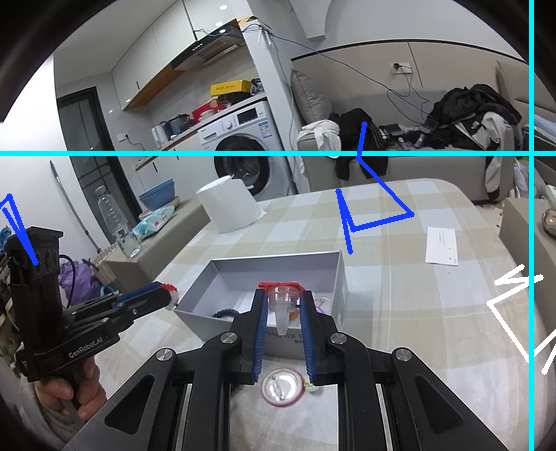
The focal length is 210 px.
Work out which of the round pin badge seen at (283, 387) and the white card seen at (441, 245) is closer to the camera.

the round pin badge

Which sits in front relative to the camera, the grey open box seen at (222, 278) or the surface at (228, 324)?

the surface at (228, 324)

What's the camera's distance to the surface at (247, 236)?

46.7 centimeters

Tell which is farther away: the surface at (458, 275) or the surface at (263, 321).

the surface at (458, 275)

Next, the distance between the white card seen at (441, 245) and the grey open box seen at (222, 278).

33.0 centimeters

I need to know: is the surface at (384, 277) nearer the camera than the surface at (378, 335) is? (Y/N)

N

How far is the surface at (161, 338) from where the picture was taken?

26.9 centimeters

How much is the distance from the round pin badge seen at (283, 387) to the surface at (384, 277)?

17.7 centimeters

